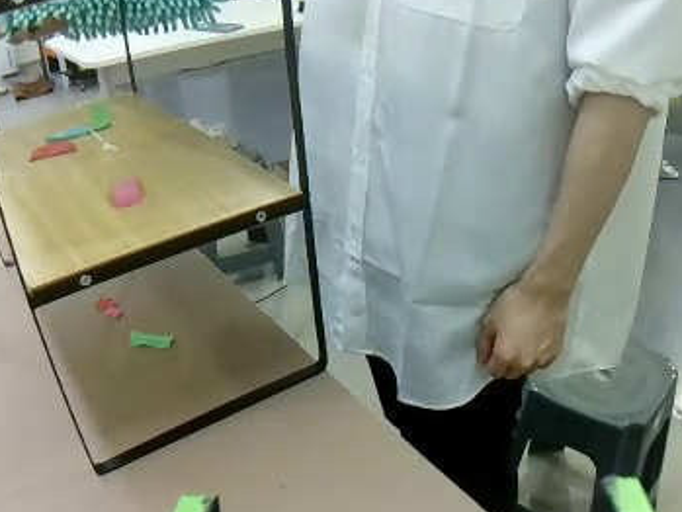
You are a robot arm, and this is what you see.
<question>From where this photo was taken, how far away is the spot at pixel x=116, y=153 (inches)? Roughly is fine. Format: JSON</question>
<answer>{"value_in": 24}</answer>
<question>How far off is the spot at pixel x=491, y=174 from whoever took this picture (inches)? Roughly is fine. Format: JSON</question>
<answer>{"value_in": 25}</answer>
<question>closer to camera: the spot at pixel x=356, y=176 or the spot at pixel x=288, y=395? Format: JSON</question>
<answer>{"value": "spot at pixel x=288, y=395"}</answer>
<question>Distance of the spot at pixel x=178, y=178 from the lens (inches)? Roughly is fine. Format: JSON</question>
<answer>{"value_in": 22}</answer>
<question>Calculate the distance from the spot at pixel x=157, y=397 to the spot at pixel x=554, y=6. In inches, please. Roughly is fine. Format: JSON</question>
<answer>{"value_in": 19}</answer>
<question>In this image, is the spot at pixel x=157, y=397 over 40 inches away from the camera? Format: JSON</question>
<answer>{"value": false}</answer>
